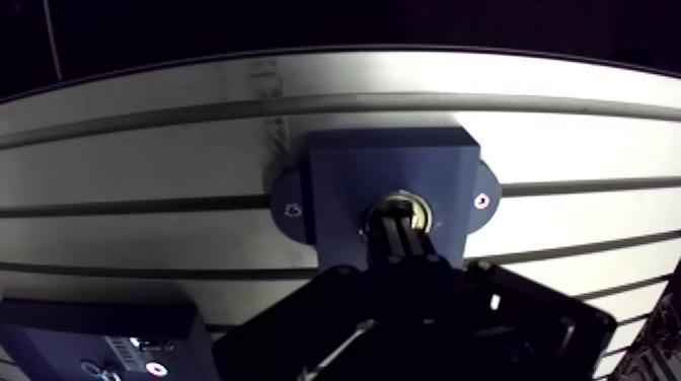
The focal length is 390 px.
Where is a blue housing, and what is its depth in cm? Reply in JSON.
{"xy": [345, 182], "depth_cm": 16.7}
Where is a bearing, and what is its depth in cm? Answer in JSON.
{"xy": [421, 210], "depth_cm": 17.1}
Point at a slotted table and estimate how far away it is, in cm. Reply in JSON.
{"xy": [568, 122], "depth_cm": 17.8}
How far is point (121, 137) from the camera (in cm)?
18.0
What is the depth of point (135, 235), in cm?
21.1
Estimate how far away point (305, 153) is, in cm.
18.7
